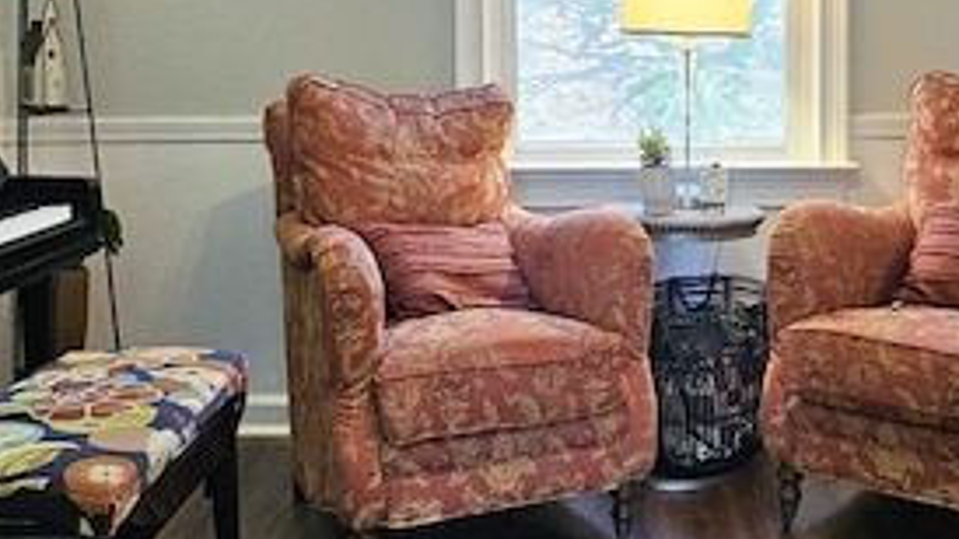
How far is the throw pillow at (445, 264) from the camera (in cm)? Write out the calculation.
Opposite edges: (358, 232), (530, 305)
True size ~ 41.2 cm
Apparent size = sqrt((530 - 358)**2 + (305 - 232)**2) = 187 px
Focal length ~ 1240 px
Distance = focal length * true size / apparent size = 1240 * 41.2 / 187 = 273.2 cm
